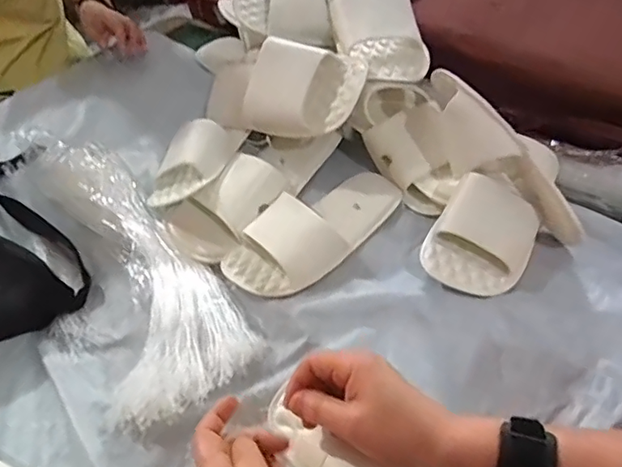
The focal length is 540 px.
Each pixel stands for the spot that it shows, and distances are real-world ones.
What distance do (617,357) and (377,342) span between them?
0.719ft

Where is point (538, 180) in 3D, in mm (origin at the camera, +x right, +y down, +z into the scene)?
(230, -54, 544)

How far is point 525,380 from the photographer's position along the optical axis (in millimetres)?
493

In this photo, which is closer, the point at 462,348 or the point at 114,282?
the point at 462,348

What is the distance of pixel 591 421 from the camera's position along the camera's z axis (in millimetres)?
462

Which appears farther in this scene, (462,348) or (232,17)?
(232,17)

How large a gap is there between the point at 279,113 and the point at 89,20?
47.9cm

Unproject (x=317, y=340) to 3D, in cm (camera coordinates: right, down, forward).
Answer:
(0.6, 10.6, 53.5)

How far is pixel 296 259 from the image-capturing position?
0.564 metres

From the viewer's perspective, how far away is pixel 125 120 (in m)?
0.844

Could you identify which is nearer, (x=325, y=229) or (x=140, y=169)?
(x=325, y=229)

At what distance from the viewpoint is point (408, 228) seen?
625 mm

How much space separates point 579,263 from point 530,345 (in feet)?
0.398

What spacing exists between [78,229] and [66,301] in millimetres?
102

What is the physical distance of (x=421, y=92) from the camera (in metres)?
0.680

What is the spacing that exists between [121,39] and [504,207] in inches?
28.00

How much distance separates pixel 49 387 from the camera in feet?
1.739

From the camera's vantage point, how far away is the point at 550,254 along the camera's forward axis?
1.903ft

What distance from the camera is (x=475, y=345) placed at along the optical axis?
51.5cm

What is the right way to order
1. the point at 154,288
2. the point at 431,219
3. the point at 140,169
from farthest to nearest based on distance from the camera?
the point at 140,169 > the point at 431,219 > the point at 154,288

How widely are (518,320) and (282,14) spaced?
486mm

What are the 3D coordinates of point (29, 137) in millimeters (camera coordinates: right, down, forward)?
(-375, -128, 716)

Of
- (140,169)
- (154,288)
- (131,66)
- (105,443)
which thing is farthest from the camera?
(131,66)
